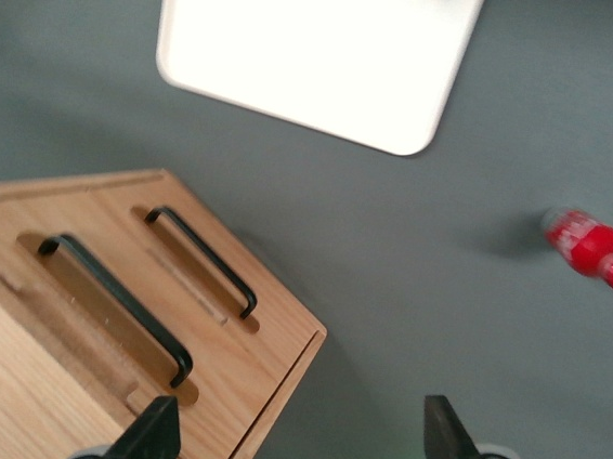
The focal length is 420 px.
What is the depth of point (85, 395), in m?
0.307
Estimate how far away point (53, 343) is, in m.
0.314
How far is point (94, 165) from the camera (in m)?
0.642
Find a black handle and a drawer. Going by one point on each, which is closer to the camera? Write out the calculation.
Black handle: at (170, 343), depth ≈ 35.8 cm
Drawer: at (251, 357), depth ≈ 46.3 cm
Comparison: 35.8 < 46.3
Closer to the camera: black handle
